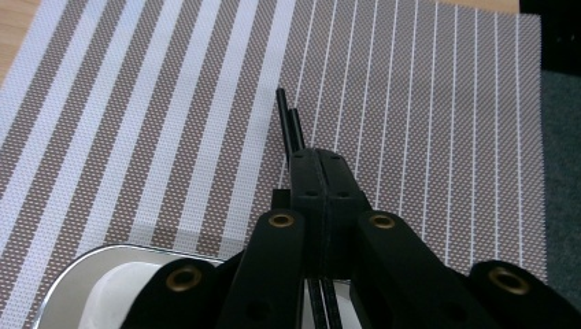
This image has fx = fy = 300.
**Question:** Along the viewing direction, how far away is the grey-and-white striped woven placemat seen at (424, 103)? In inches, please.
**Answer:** 6.7 in

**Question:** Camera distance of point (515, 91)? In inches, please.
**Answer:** 6.9 in

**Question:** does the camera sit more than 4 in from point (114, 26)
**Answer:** yes

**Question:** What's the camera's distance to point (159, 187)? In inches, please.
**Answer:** 6.0 in

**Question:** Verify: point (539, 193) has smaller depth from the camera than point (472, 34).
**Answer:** yes

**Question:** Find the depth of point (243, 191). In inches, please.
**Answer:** 6.1 in

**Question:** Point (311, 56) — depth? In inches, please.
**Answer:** 6.9 in

